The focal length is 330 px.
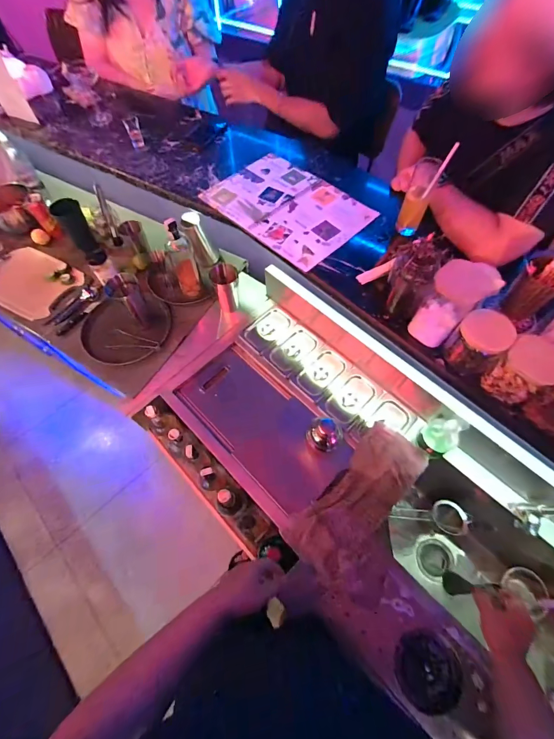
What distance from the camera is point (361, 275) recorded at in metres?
0.751

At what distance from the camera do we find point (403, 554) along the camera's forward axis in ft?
3.510

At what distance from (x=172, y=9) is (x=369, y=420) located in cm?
173.5

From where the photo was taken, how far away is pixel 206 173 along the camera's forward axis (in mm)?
997

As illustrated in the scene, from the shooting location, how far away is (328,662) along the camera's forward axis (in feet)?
2.273

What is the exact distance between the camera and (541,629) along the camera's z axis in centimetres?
96.2

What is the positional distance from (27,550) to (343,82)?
2434mm

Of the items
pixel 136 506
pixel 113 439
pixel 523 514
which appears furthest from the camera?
pixel 113 439

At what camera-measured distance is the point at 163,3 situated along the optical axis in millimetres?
1253

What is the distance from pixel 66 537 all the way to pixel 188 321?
4.426 feet

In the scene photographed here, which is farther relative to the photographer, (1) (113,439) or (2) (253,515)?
(1) (113,439)

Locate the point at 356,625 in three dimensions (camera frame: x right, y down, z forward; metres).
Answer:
(0.174, 0.558, 0.727)

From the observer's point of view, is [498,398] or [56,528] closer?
[498,398]

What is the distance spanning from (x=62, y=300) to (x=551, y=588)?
1.706 m

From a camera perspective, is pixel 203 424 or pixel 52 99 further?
pixel 52 99

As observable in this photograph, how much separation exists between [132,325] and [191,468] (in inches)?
18.09

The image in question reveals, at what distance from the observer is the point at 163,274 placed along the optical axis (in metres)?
1.119

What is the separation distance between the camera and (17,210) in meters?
1.265

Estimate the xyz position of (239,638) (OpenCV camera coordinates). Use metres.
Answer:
(-0.070, 0.495, 0.614)

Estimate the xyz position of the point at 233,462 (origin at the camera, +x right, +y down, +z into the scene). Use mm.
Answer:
(-117, 251, 893)

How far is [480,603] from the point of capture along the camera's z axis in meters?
0.665

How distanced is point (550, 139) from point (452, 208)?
0.696 feet

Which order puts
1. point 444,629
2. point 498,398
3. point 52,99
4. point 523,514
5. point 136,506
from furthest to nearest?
point 136,506, point 52,99, point 523,514, point 444,629, point 498,398
